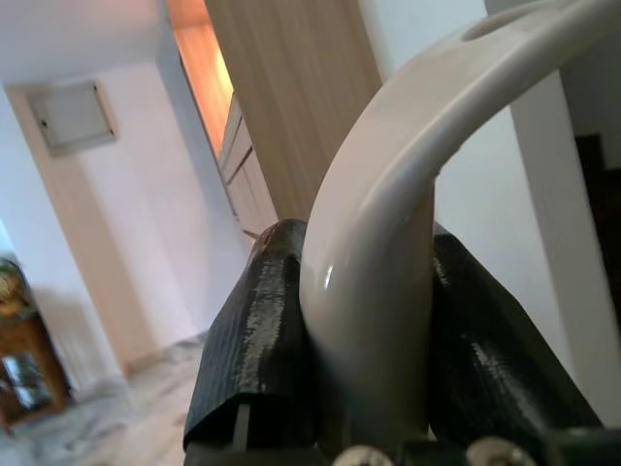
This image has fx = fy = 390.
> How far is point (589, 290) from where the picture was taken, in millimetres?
Roughly 848mm.
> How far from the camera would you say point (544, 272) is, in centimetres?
It's 84.4cm away.
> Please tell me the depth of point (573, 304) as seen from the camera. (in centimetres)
It's roughly 84.1cm from the lens.
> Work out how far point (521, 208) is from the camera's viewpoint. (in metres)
The camera is 0.853m from point (521, 208).
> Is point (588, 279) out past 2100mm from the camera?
No
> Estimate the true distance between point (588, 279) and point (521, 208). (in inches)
Roughly 8.2in in a straight line.
